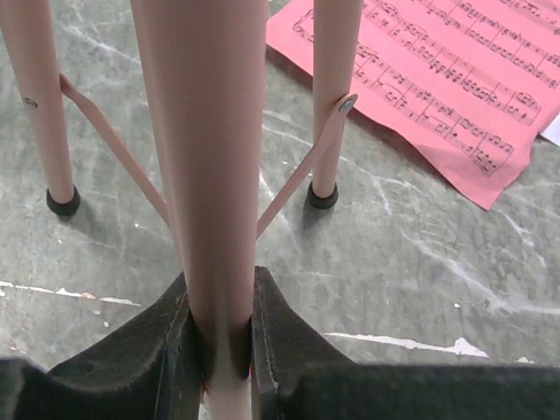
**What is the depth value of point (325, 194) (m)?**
0.322

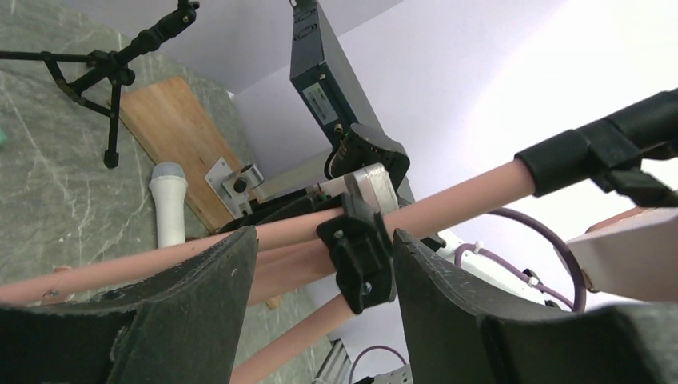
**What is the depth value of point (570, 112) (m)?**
0.760

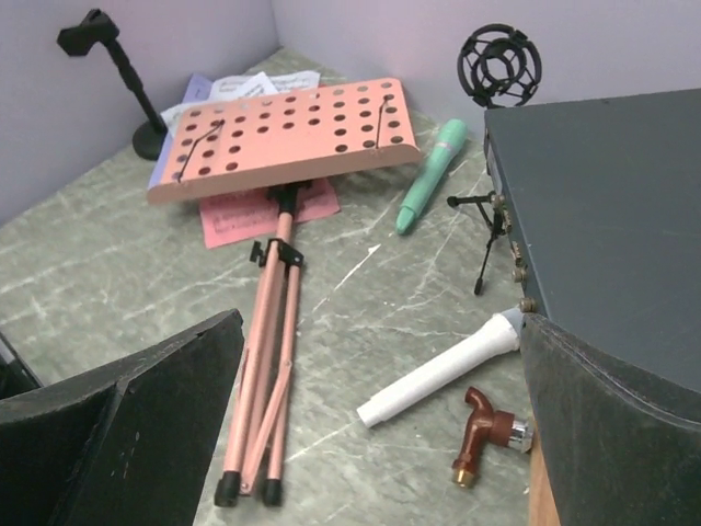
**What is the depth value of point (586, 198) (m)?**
0.313

